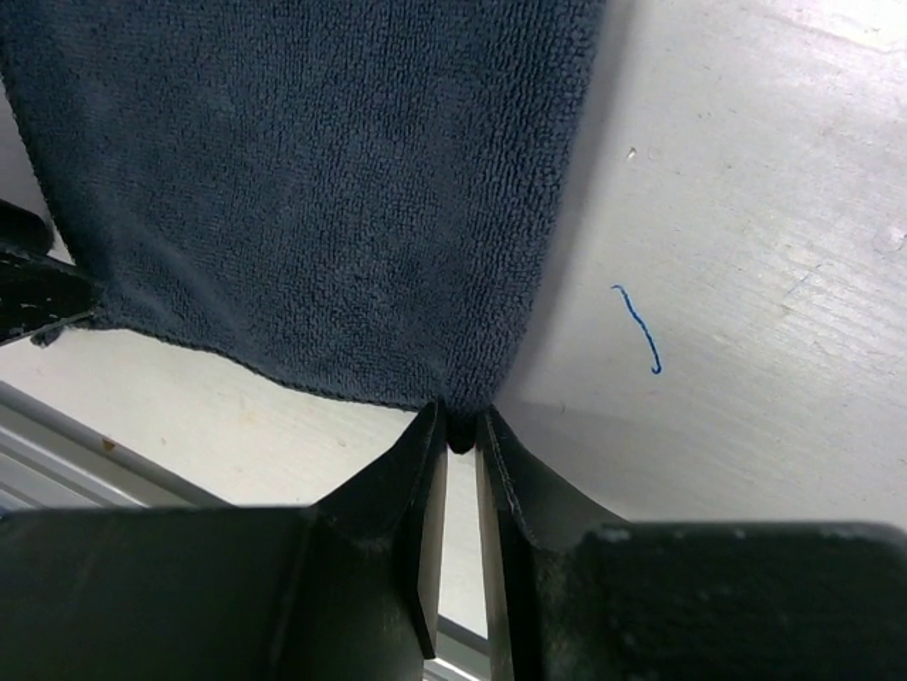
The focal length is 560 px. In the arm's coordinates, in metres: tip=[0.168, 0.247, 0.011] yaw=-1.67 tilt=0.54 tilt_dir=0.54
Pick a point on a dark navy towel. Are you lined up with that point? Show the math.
Dark navy towel: pixel (306, 192)
Spot straight below the gripper: (459, 416)
Gap right in the picture ≈ -0.040 m
Gap up in the picture ≈ 0.057 m
Picture right, in the arm's axes = (cos(yaw), sin(yaw)) = (cos(-1.67), sin(-1.67)) = (-0.099, -0.995)
Picture up, in the arm's axes = (-sin(yaw), cos(yaw)) = (0.995, -0.099)
Move = gap right * picture right + gap up * picture up = -0.040 * (-0.099, -0.995) + 0.057 * (0.995, -0.099) = (0.061, 0.034) m
New position = tip + move = (0.168, 0.247) + (0.061, 0.034) = (0.229, 0.281) m
Distance to move = sqrt(0.061^2 + 0.034^2) = 0.070 m
Lined up (within 0.02 m)? 0.070 >= 0.02, so no
